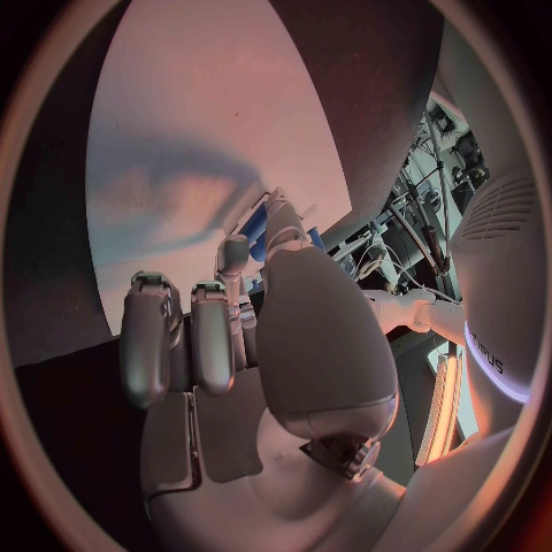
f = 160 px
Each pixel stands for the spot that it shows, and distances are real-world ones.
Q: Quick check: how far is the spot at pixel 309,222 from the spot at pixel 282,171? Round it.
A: 14 centimetres or so.
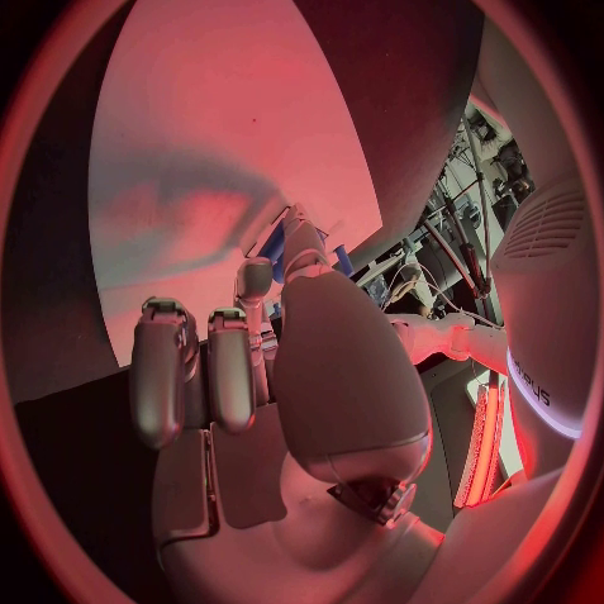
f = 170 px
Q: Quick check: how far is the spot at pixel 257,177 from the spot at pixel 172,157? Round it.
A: 5 centimetres or so.
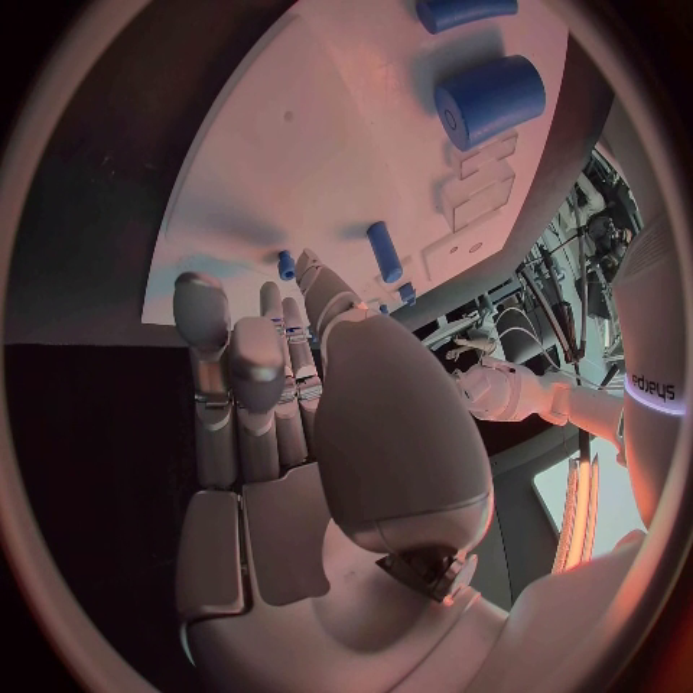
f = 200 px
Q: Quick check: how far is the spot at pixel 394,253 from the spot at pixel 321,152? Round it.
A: 7 centimetres or so.
